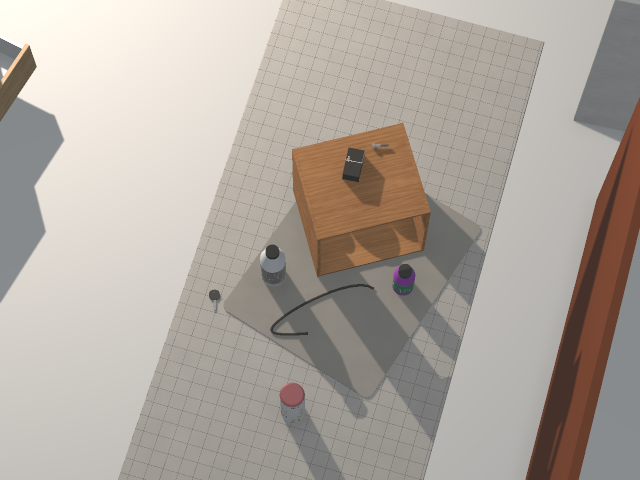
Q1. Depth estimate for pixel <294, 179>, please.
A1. The camera is 3.69 m from pixel <294, 179>.

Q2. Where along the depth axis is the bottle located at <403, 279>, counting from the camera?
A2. 3.63 m, roughly.

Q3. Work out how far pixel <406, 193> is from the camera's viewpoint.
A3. Roughly 3.54 m.

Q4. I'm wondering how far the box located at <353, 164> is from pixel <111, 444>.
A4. approx 1.30 m

